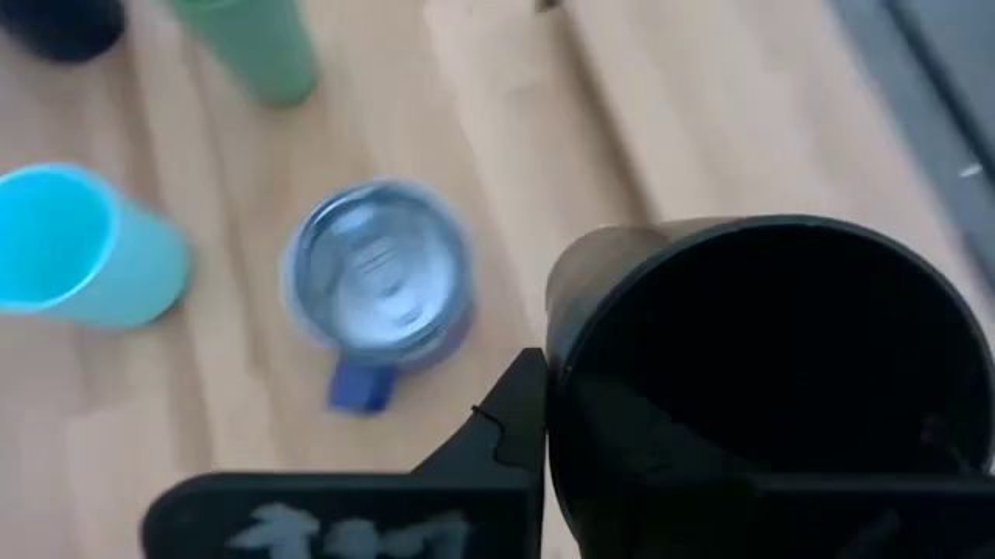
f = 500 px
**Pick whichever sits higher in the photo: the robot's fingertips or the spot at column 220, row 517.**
the robot's fingertips

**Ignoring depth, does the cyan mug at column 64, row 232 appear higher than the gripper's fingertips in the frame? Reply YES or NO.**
YES

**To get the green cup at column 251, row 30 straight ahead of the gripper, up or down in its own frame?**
up

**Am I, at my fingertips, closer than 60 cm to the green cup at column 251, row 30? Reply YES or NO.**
YES

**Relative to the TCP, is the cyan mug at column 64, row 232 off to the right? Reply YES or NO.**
NO

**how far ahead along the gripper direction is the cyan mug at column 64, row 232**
22.1 cm

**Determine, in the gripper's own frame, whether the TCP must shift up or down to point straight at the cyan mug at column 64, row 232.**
down

